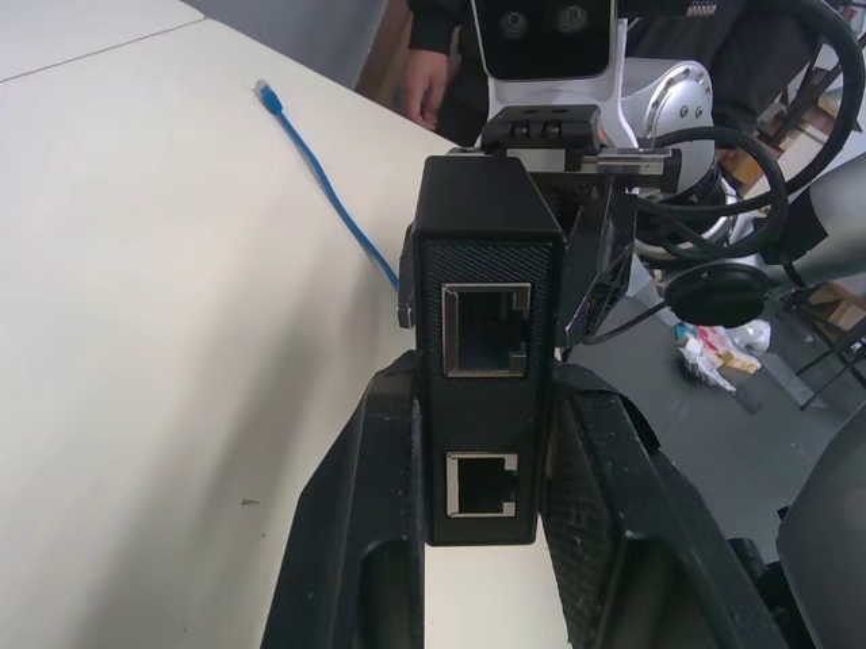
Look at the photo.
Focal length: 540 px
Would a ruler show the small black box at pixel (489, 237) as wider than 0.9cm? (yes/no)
yes
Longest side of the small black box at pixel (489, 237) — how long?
7.5cm or so.
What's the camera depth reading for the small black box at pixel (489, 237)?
The small black box at pixel (489, 237) sits about 7.6cm away.
